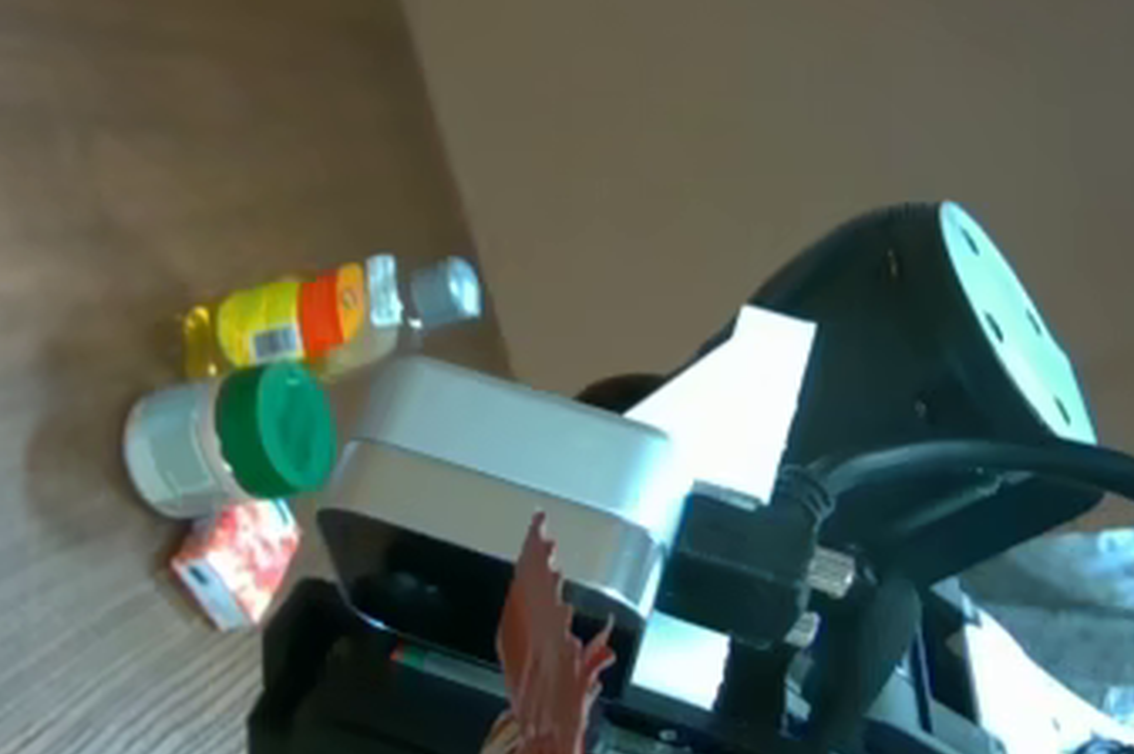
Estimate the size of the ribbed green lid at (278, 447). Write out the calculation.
Physical span ≈ 6.0 cm
Endpoints: (265, 368), (286, 495)
Span in pixels = √((286 - 265)² + (495 - 368)²) = 129 px
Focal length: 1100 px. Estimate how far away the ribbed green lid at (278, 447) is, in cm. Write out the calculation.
Distance from the camera = focal length × physical span / span in pixels = 1100 × 6.0 / 129 = 51.2 cm
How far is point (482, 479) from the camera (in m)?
0.132
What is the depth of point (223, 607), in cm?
56.1
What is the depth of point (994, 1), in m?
0.811
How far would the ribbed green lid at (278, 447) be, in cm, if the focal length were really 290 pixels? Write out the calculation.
Distance from the camera = focal length × physical span / span in pixels = 290 × 6.0 / 129 = 13.5 cm
